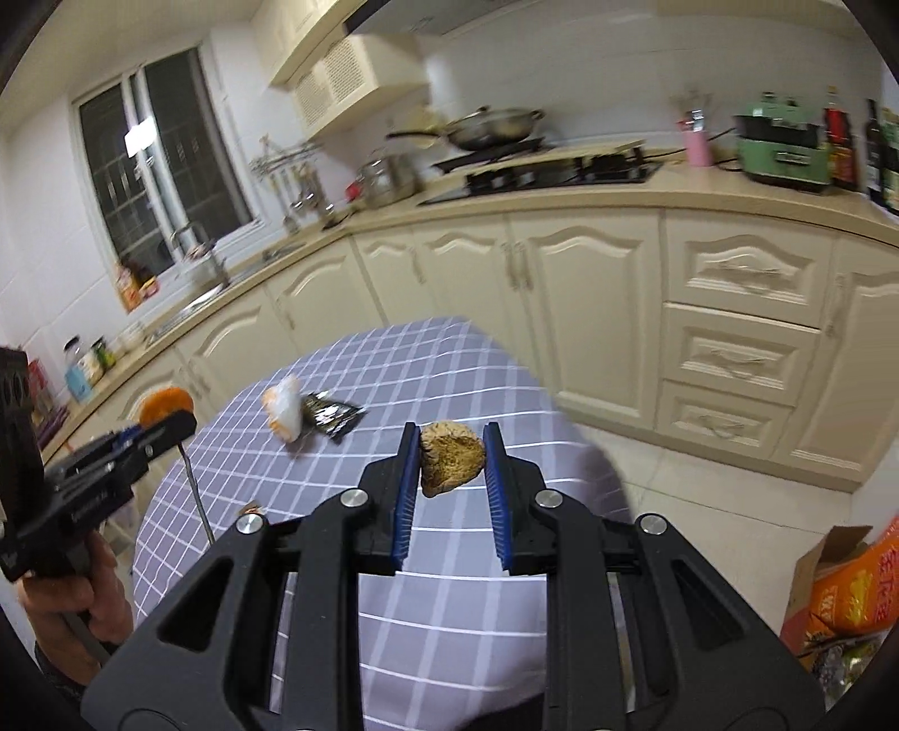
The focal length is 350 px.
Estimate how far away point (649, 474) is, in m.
0.88
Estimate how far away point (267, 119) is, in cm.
145.7
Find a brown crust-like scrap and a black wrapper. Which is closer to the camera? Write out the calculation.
Brown crust-like scrap: pixel (453, 459), depth ≈ 11.6 cm
Black wrapper: pixel (332, 416), depth ≈ 36.9 cm
Depths: 11.6 < 36.9
Closer: brown crust-like scrap
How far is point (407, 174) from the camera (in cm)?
159.4
